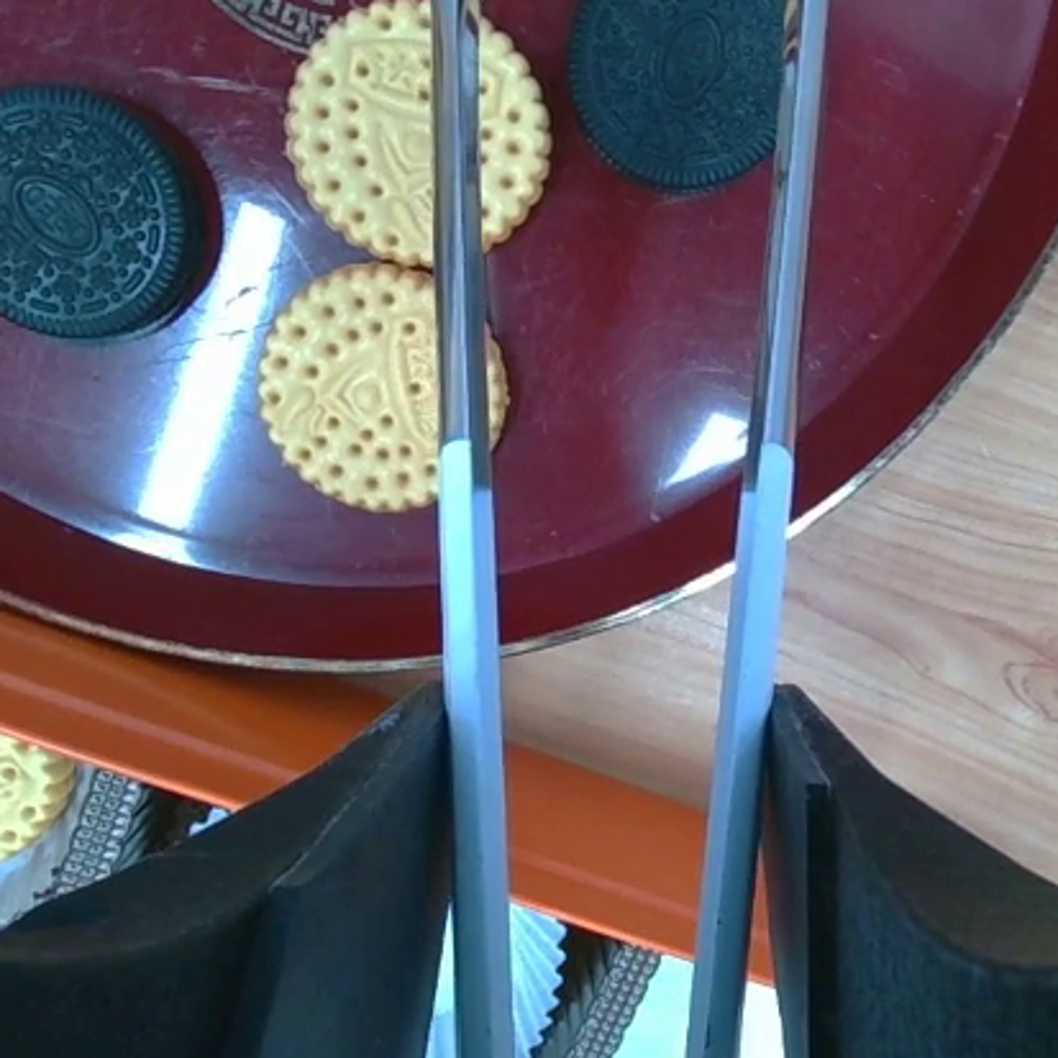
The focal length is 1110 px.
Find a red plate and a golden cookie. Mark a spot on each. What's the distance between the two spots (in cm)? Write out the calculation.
Red plate: at (65, 470), depth ≈ 22.5 cm
Golden cookie: at (352, 341), depth ≈ 21.3 cm
Gap in the image plane ≈ 6.7 cm
Depth gap = 22.5 - 21.3 = 1.2 cm
Total distance = √(gap in the image plane² + depth gap²) = √(6.7² + 1.2²) = 6.8 cm
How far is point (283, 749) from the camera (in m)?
0.21
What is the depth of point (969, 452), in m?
0.25
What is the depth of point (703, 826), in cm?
25.6
